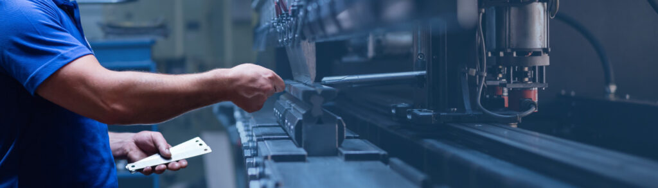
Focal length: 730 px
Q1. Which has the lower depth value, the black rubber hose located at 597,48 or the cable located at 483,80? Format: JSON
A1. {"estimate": "cable"}

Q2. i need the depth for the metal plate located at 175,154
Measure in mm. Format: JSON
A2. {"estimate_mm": 1331}

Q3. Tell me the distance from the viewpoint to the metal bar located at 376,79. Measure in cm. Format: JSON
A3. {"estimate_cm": 150.6}

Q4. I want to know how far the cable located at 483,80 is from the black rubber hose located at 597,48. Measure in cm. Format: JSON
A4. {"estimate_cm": 66.6}

